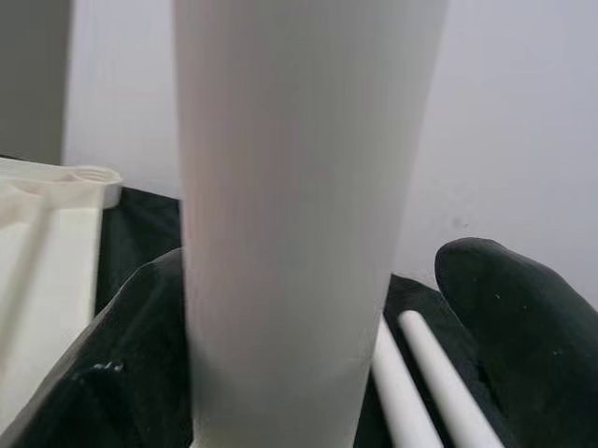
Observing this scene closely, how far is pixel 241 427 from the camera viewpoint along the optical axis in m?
0.068

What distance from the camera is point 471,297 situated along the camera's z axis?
3.27 inches

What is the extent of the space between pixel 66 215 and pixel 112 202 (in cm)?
5.9

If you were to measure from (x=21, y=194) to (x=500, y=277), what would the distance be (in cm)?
52.8

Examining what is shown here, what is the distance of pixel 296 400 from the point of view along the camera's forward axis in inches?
2.56

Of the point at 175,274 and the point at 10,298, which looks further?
the point at 10,298

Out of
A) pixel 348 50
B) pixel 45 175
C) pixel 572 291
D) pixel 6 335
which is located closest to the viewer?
pixel 348 50

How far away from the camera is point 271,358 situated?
0.061 metres

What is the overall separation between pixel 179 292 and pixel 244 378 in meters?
0.019

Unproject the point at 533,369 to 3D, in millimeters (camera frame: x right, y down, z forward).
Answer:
(39, 25, 63)

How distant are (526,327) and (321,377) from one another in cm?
3.7

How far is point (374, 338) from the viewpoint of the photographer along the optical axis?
7.0 centimetres

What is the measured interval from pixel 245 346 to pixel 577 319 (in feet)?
0.177

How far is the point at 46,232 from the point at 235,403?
426mm

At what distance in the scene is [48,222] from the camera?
45.6 cm

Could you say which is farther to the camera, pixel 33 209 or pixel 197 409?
pixel 33 209

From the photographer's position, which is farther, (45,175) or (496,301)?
(45,175)

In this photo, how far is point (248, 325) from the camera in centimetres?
6.0

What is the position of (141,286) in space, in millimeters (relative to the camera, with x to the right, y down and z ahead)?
(-28, 12, 67)

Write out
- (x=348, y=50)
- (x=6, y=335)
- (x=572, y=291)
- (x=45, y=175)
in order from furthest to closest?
1. (x=45, y=175)
2. (x=6, y=335)
3. (x=572, y=291)
4. (x=348, y=50)

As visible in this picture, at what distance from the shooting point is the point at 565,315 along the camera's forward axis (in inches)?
2.41

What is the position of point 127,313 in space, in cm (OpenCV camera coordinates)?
(-2.8, 1.5, 6.1)

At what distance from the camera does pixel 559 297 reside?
64 mm
